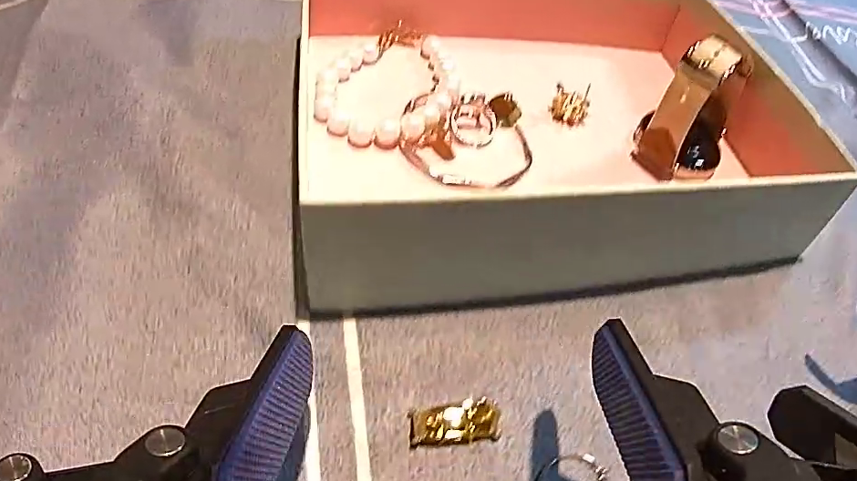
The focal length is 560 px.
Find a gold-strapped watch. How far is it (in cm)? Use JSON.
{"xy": [687, 118], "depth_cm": 20.5}
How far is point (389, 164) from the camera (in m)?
0.21
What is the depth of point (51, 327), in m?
0.14
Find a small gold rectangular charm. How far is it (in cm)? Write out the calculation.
Pixel: (453, 423)
Edge pixels: (410, 425), (500, 418)
Span in the image = sqrt((500 - 410)**2 + (425 - 418)**2) = 90 px
Physical span ~ 2.4 cm
Depth = focal length * physical span / span in the image = 560 * 2.4 / 90 = 14.9 cm
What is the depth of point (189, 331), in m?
0.15
